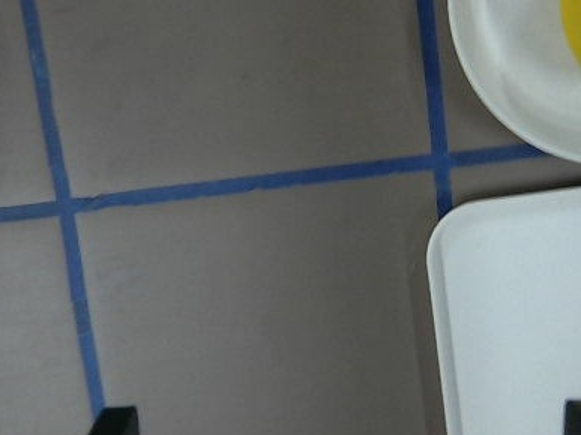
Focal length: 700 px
Q1. Can you measure the spot at pixel x=338, y=270 to the spot at pixel x=164, y=101, in cm?
A1. 15.1 centimetres

Q2. How far is the spot at pixel x=78, y=414 to the spot at pixel x=404, y=327, in cm?
A2. 22.2 centimetres

Q3. How far does the spot at pixel x=78, y=414 lie from the point of view of this shot, in cm?
A3. 47.3 centimetres

Q4. I want to know how far the spot at pixel x=404, y=327 is from the camera. Report lengths in cm.
A4. 45.0 centimetres

Q5. Give me the range from the camera to the spot at pixel x=338, y=270. Report lengths in cm.
A5. 44.4 centimetres

Q6. Depth to the spot at pixel x=335, y=413, please. Report lengths in cm.
A6. 46.5 centimetres

